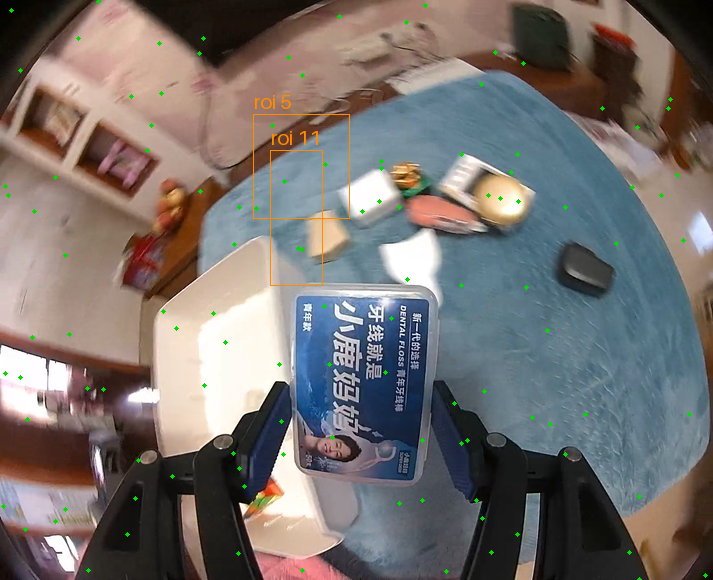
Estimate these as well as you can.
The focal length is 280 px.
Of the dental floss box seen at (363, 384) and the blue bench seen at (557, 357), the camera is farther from the blue bench.
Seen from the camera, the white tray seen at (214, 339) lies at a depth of 379 mm.
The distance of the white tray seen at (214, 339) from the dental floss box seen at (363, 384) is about 357 mm.
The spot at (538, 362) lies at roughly 209 mm from the camera.
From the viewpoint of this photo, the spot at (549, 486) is 55 mm away.
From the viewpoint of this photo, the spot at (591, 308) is 194 mm away.
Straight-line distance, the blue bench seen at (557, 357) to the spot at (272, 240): 380 mm.
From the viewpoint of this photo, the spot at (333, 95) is 888 mm away.
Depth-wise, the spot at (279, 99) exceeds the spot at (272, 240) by 468 mm.
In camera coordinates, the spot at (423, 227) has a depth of 286 mm.
